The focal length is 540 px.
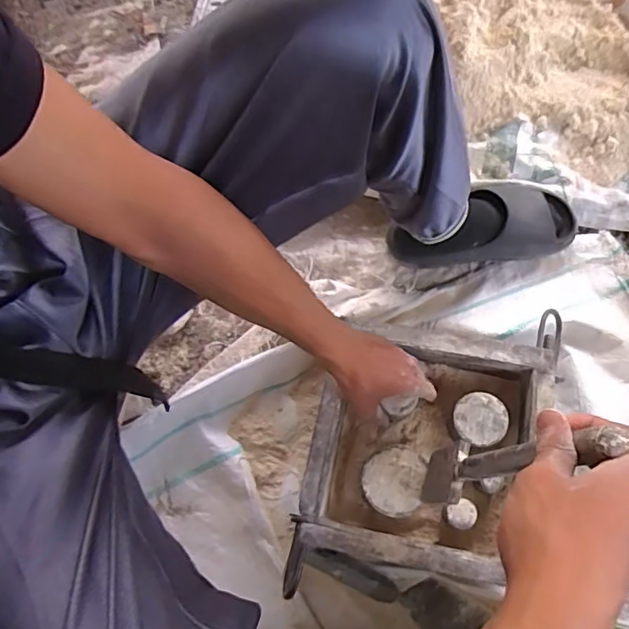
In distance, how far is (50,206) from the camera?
288 mm

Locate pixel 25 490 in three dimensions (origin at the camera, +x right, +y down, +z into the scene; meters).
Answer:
(-0.177, 0.108, 0.338)

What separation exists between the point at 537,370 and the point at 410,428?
0.156 metres

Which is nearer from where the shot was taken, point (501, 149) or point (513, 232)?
point (513, 232)

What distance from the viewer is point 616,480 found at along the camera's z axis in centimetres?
24.2

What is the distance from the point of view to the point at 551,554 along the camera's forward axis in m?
0.215

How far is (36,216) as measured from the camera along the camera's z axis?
0.399 m

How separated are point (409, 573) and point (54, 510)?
17.40 inches

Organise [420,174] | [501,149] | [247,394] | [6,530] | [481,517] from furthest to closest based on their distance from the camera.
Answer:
[501,149] → [247,394] → [481,517] → [420,174] → [6,530]

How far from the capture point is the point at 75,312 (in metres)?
0.398

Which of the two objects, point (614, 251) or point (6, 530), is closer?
point (6, 530)

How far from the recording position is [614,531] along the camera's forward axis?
0.224 meters

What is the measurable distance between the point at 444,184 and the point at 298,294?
18.3 cm

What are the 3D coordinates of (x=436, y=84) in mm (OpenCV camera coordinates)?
(89, -166, 391)

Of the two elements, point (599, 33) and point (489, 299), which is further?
point (599, 33)

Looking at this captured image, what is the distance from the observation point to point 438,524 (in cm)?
57.1

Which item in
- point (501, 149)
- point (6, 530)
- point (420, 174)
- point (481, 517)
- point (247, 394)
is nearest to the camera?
point (6, 530)

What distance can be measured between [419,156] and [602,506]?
1.048ft

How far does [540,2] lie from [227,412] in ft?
2.638

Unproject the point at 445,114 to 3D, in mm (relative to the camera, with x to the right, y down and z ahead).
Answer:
(102, -155, 417)

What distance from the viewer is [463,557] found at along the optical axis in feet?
1.664

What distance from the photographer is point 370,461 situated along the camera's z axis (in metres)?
0.564

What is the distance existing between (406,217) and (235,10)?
1.046ft
